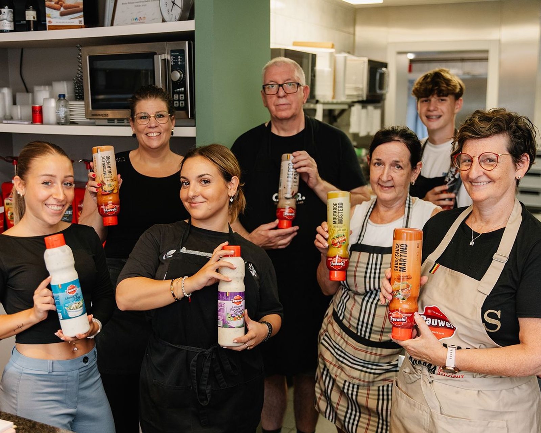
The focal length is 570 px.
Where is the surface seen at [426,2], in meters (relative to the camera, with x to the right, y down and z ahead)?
(1.56, -2.15, 5.76)

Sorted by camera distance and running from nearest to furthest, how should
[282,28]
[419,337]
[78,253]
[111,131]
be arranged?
[419,337] → [78,253] → [111,131] → [282,28]

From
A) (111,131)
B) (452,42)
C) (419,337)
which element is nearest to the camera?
(419,337)

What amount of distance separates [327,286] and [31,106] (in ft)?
6.37

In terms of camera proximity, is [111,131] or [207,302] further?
[111,131]

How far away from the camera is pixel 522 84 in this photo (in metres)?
5.50

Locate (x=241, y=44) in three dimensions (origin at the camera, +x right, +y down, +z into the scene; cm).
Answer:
(-14, -84, 279)

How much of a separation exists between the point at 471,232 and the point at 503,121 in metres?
0.33

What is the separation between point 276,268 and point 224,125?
71 cm

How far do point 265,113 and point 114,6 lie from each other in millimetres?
934

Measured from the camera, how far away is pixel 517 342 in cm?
153

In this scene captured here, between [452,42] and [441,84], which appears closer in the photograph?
[441,84]

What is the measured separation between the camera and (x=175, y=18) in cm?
267

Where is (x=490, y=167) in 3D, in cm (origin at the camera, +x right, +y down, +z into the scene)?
(59, -13, 153)

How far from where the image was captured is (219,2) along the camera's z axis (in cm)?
253

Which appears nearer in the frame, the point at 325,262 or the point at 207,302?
the point at 207,302

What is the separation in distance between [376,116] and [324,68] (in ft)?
4.23

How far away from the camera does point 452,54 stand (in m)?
6.02

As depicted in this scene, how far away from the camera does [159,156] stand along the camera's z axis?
8.04 feet

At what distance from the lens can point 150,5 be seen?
9.10 ft

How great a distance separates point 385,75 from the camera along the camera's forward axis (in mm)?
5656

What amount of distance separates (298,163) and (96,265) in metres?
0.90

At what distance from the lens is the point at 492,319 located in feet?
5.04
